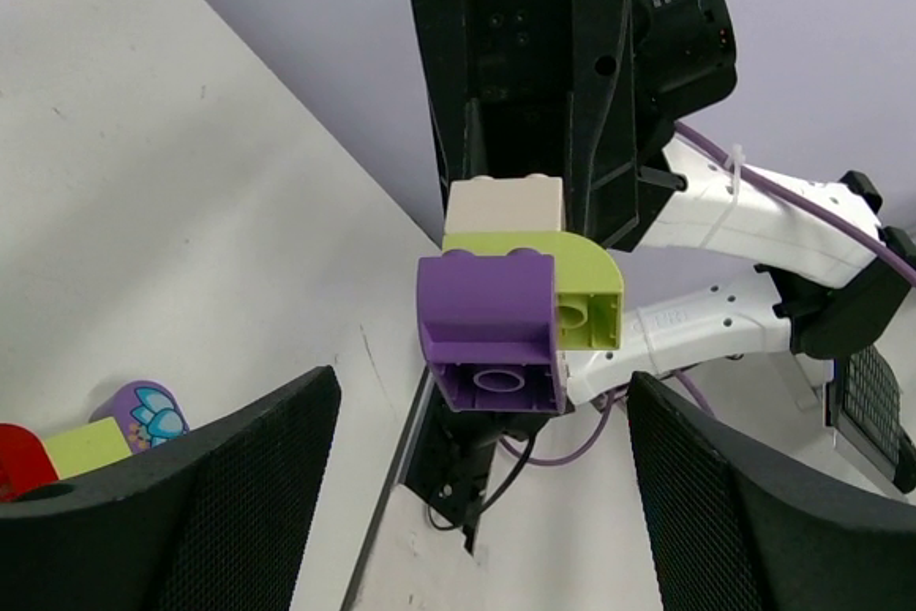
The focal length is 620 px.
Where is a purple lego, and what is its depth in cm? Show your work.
Location: (485, 307)
Endpoints: (421, 338), (556, 328)
Apparent size = √((556 − 421)² + (338 − 328)²) = 135 px
Real size ≈ 3.3 cm
Depth = focal length × real size ÷ apparent size = 620 × 3.3 ÷ 135 = 15.2 cm
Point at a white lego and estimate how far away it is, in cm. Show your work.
Location: (525, 204)
Endpoints: (450, 205), (563, 202)
Apparent size = √((563 − 450)² + (205 − 202)²) = 113 px
Real size ≈ 3.1 cm
Depth = focal length × real size ÷ apparent size = 620 × 3.1 ÷ 113 = 17.0 cm
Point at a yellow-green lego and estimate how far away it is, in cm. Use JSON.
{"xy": [588, 275], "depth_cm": 15.5}
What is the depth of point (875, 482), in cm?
75.0
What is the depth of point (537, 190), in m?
0.171
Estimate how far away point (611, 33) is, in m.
0.216
